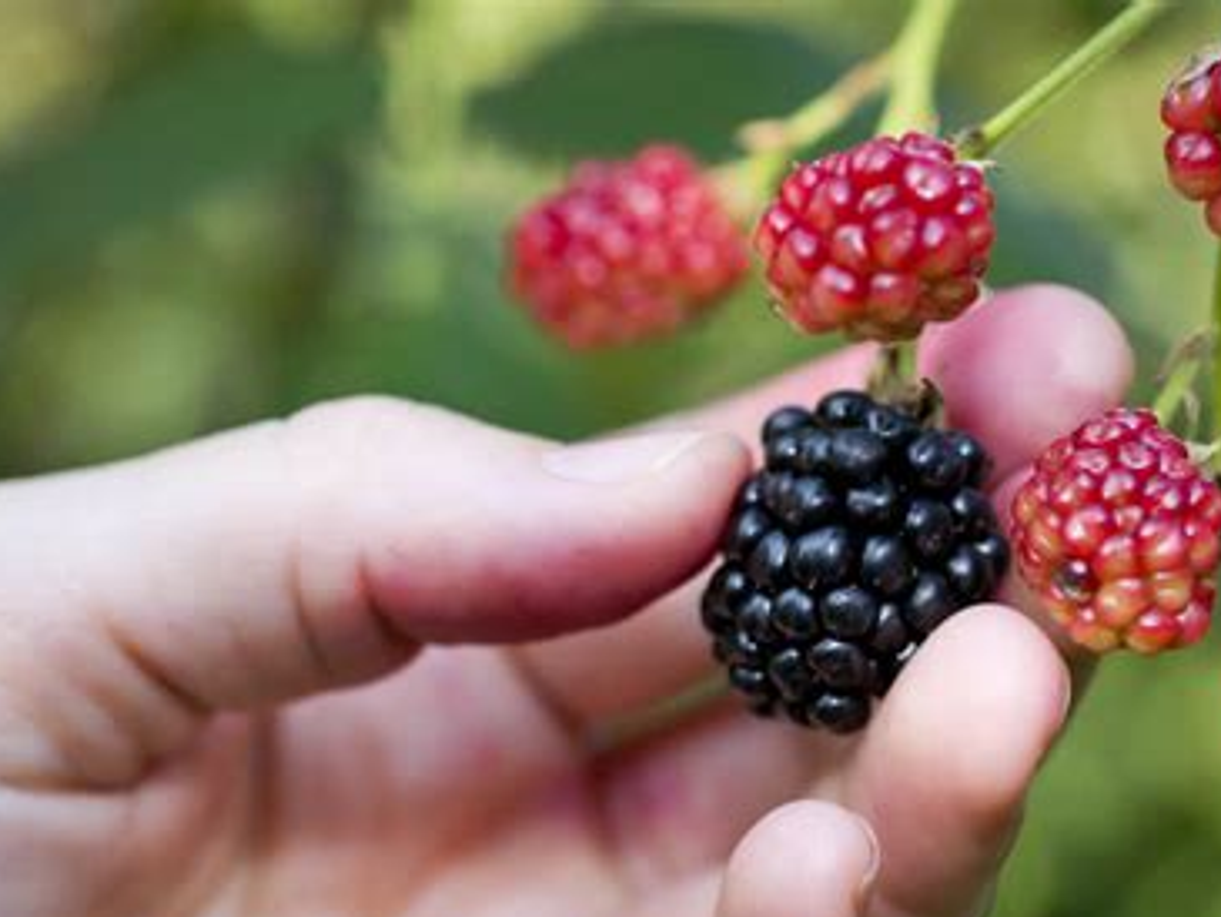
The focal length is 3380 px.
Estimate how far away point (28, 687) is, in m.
0.262
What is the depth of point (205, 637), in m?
0.262
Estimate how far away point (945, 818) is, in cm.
22.6
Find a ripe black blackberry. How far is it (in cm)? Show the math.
Position in the image: (848, 557)
Edges: (757, 711), (924, 426)
Apparent size = sqrt((924 - 757)^2 + (711 - 426)^2) = 330 px
Physical size ≈ 2.3 cm
Distance from the camera = focal length * physical size / apparent size = 3380 * 2.3 / 330 = 23.6 cm
